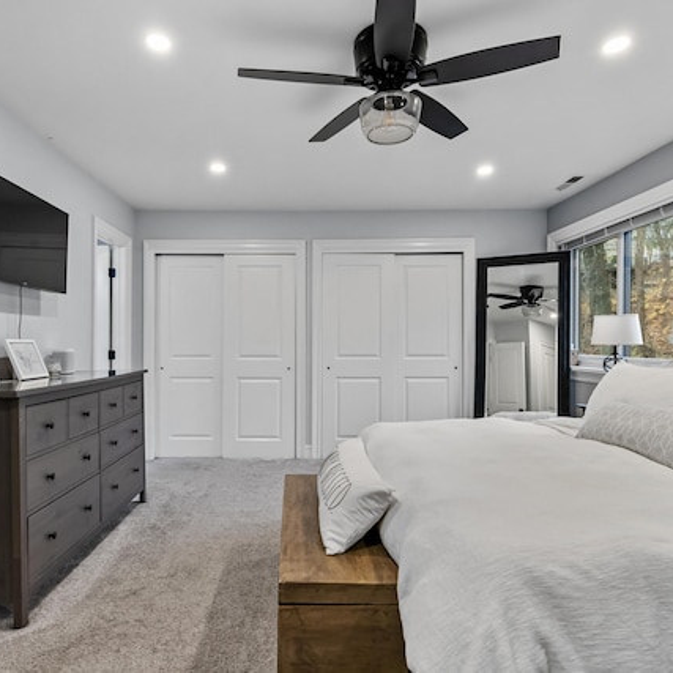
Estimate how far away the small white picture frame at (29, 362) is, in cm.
252.9
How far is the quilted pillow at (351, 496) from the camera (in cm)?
157.7
